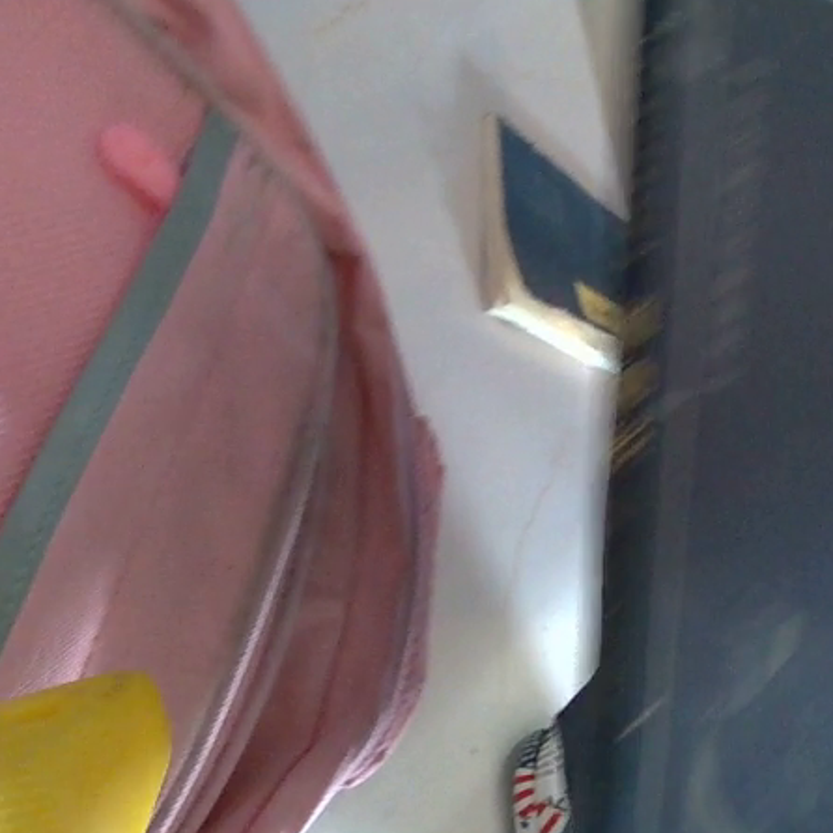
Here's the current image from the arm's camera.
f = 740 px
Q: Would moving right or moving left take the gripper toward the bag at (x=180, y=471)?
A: left
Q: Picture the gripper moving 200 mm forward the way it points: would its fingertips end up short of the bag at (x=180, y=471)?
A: no
